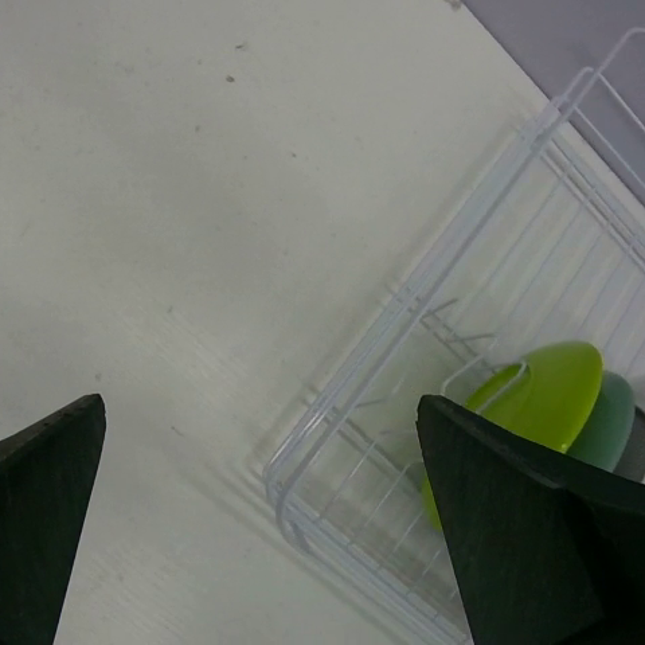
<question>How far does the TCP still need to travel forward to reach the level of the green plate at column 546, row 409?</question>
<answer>The remaining forward travel before the fingers are even with the green plate at column 546, row 409 is 7.2 cm.</answer>
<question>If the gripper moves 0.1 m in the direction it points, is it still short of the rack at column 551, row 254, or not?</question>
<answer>yes</answer>
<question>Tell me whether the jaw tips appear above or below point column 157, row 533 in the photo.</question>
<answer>The jaw tips appear above point column 157, row 533 in the photo.</answer>
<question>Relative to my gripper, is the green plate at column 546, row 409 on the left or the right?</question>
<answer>Relative to my fingers, the green plate at column 546, row 409 is on my right.</answer>
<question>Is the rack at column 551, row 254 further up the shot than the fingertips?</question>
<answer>Yes.</answer>
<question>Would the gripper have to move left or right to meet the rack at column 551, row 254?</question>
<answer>Measured against the claw, the rack at column 551, row 254 lies right.</answer>
